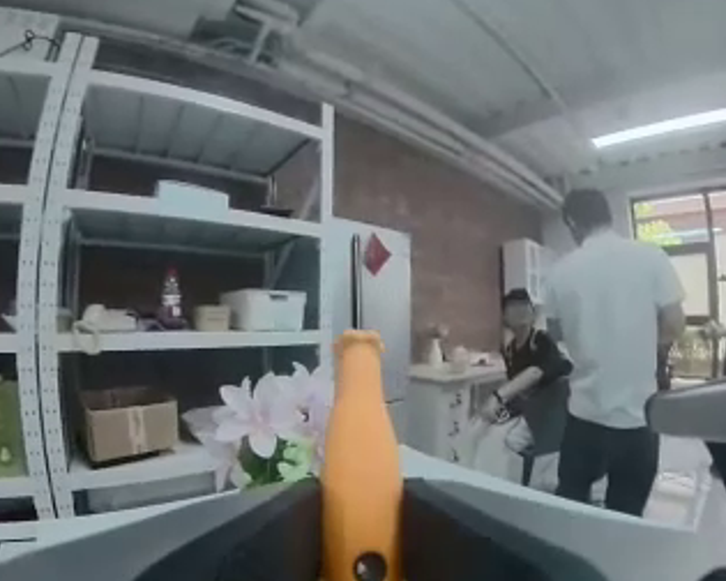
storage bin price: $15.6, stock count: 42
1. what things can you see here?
shelves, a cardboard box, plastic bins, a bottle, pink flowers, an orange bottle-shaped object, a fridge, a counter, two people, a window
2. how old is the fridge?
can't tell from the photo
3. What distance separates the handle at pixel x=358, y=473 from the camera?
around 9 cm
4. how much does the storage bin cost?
the storage bin costs $15.6.
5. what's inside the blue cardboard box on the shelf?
the cardboard box is brown, not blue, and its contents aren't visible
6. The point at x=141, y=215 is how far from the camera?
around 98 cm
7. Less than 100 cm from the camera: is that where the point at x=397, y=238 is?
no
